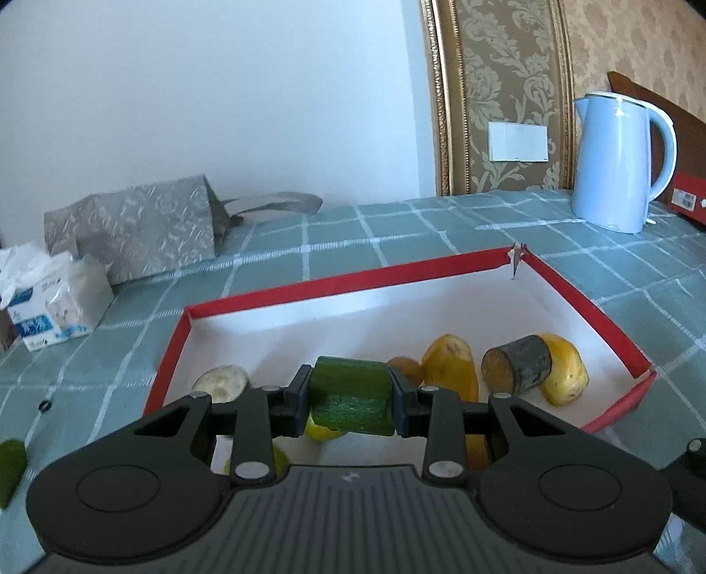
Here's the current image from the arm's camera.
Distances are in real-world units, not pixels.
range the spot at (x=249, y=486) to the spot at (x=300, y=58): 29.3 inches
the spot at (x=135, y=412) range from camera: 8.0 inches
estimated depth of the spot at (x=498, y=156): 25.3 inches
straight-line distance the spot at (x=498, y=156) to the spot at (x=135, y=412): 30.5 inches
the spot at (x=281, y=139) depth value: 25.4 inches
